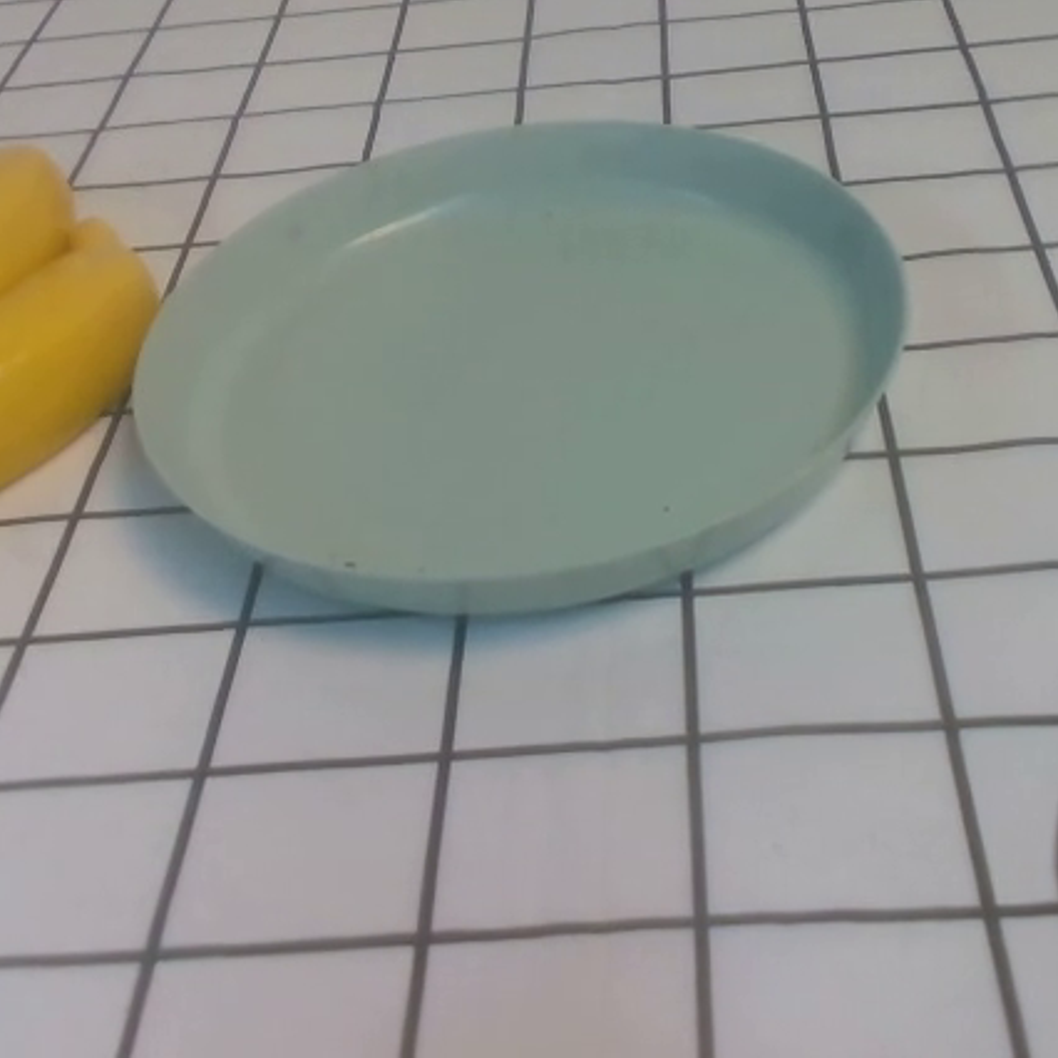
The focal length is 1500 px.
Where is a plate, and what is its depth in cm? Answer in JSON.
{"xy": [525, 368], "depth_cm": 38.6}
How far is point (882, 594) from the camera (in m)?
0.317
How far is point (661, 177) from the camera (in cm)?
44.0
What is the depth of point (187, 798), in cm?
29.5
